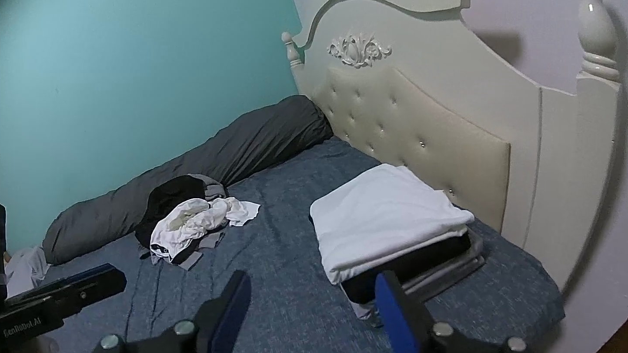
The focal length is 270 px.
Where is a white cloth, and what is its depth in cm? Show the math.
Pixel: (385, 214)
Edge pixels: (317, 240), (441, 191)
Size in the image = √((441 - 317)² + (240 - 191)²) = 133 px
True size ≈ 24.2 cm
Distance = focal length · true size / size in the image = 270 · 24.2 / 133 = 49.1 cm
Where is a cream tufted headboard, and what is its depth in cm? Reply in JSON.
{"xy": [404, 83], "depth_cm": 54.2}
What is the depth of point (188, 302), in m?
0.62
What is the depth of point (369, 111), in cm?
76.2
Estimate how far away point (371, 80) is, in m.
0.66
